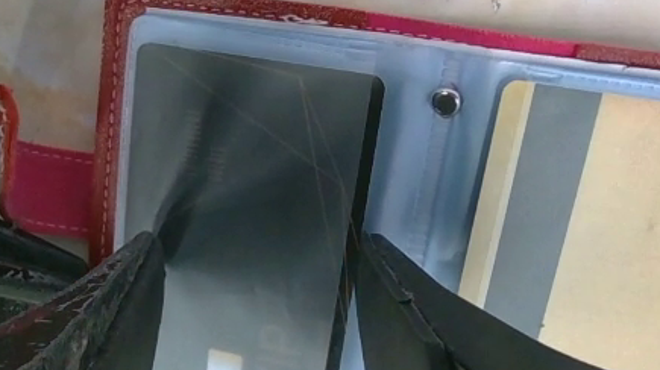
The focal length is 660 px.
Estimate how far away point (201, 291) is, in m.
0.158
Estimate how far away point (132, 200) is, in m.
0.156
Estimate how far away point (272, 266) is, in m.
0.155
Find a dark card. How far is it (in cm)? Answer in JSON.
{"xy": [252, 128], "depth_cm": 14.9}
